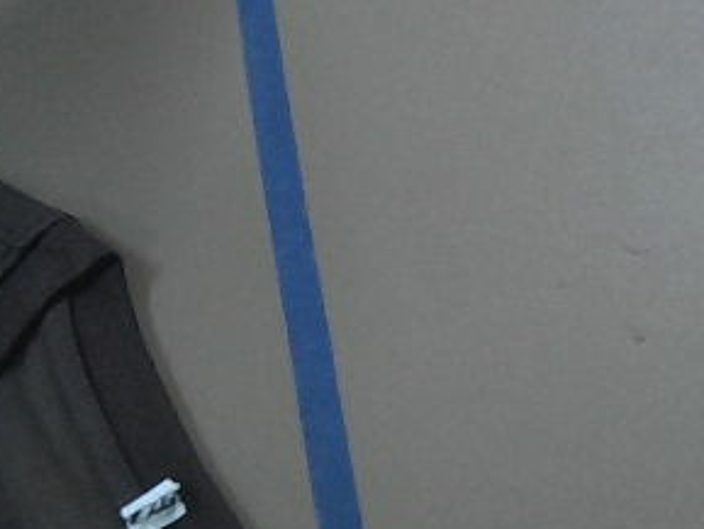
Question: The spot at pixel (76, 86) or the spot at pixel (612, 522): which one is farther away from the camera?
A) the spot at pixel (612, 522)
B) the spot at pixel (76, 86)
Answer: B

Question: What's the camera's distance to the spot at pixel (376, 427)?
A) 10.0 inches
B) 14.6 inches
Answer: A

Question: Quick one: depth of the spot at pixel (422, 32)?
A) 11.6 inches
B) 6.2 inches
C) 21.6 inches
D) 40.4 inches
Answer: A

Question: depth of the spot at pixel (369, 42)
A) 11.7 inches
B) 21.1 inches
Answer: A

